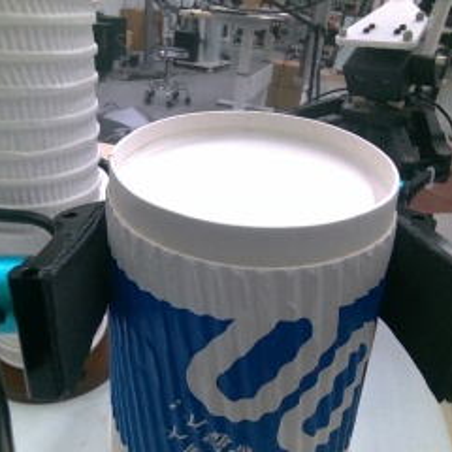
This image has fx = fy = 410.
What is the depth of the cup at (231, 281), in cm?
8.3
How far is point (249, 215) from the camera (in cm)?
7.2
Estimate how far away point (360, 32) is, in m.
0.27
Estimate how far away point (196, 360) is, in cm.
7.7
